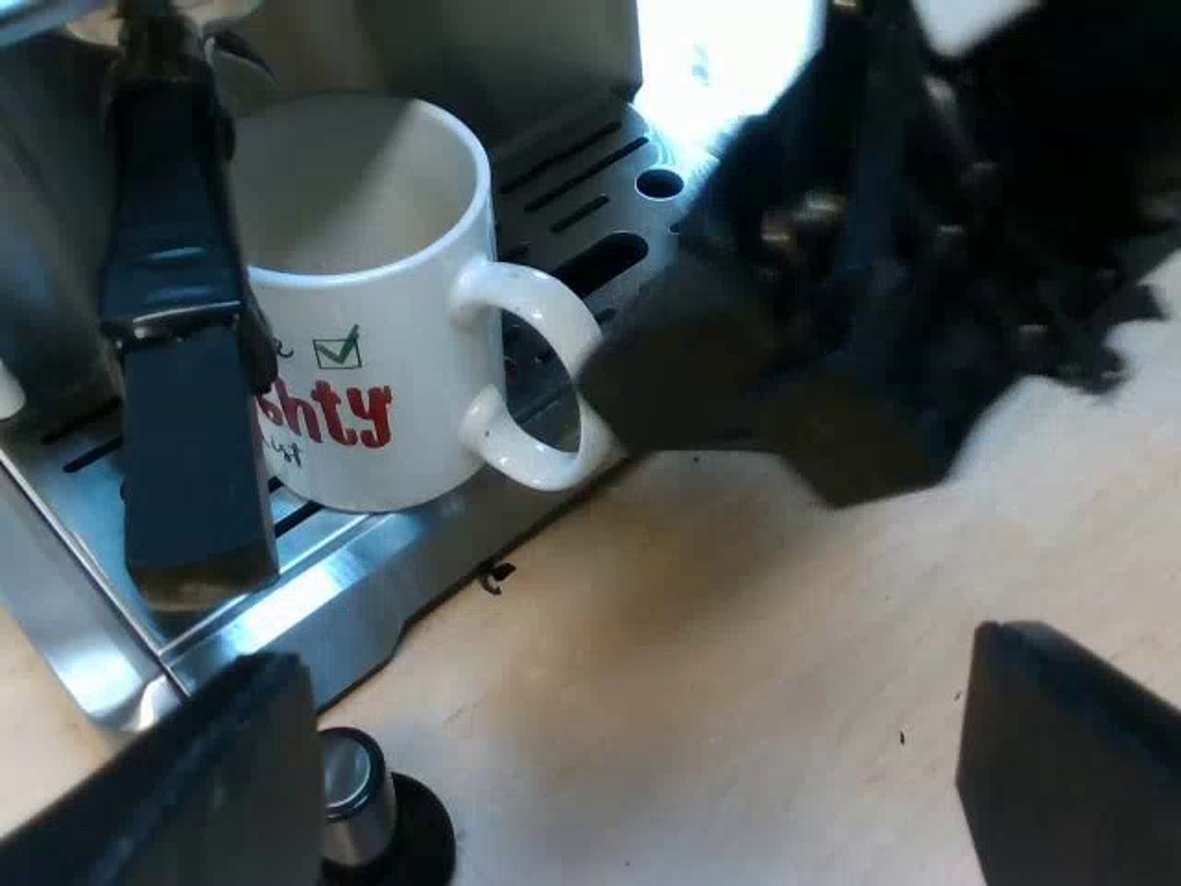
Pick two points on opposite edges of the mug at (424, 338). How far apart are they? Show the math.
Physical size ≈ 11.5 cm
Edges: (397, 100), (443, 493)
Size in pixels = √((443 − 397)² + (493 − 100)²) = 396 px
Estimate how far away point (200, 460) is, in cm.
17.7
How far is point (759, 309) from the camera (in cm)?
14.8
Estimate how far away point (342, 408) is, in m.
0.304
